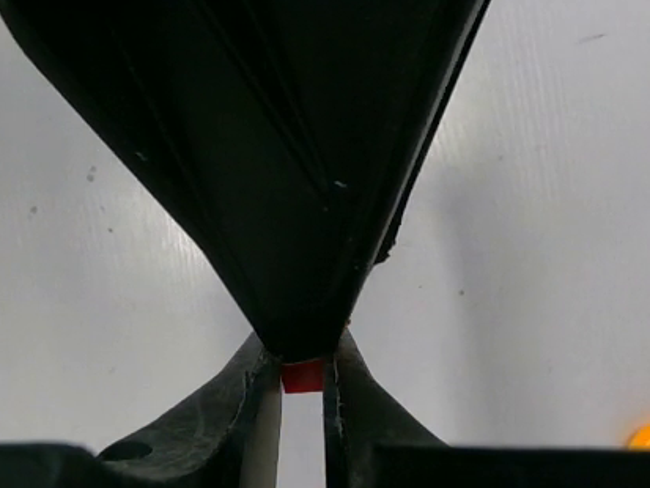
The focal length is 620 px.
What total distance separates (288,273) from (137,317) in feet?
0.892

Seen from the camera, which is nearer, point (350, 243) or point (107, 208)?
point (350, 243)

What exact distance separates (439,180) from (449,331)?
0.277 feet

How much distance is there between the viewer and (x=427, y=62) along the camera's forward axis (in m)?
0.081

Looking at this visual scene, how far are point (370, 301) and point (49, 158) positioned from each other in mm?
206

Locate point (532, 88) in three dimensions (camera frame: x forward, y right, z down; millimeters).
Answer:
(348, 117, -87)

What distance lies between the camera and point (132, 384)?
1.151 feet

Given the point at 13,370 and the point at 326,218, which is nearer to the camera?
the point at 326,218

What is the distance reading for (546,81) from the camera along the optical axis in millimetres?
347

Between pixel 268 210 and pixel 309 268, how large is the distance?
12mm

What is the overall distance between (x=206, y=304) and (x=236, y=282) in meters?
0.252

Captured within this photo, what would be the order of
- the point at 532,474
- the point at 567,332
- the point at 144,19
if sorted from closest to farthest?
the point at 532,474, the point at 144,19, the point at 567,332

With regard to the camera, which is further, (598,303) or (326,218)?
(598,303)

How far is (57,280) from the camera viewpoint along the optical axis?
358 millimetres

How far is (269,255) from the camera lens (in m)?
0.103

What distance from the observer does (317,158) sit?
0.092 metres

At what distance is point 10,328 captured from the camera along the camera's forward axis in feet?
1.174

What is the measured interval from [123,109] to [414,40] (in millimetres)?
42

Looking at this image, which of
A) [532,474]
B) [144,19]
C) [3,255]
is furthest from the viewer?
[3,255]

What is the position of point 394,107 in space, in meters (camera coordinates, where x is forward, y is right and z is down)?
(0.085, 0.010, -0.019)

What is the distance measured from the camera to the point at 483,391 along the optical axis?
1.110 ft

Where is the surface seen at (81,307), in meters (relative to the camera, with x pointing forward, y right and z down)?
(0.356, -0.141, 0.037)

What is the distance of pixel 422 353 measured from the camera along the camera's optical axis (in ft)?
1.121
